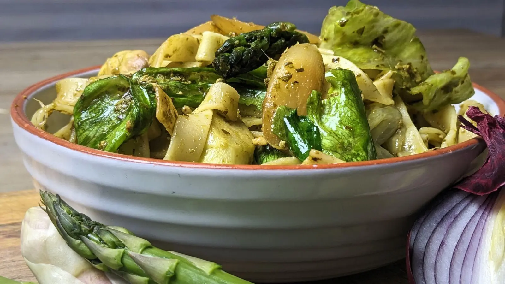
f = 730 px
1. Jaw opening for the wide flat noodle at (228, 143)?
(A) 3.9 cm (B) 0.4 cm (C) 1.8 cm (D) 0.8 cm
C
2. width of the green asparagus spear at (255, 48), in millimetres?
14 mm.
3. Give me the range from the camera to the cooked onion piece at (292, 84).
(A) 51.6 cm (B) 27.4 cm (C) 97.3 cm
B
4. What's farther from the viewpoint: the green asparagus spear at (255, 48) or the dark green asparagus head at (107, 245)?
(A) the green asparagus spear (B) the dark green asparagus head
A
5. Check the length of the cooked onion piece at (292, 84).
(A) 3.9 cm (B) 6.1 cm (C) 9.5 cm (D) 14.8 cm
A
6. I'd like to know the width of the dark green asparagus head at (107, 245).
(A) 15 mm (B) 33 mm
A
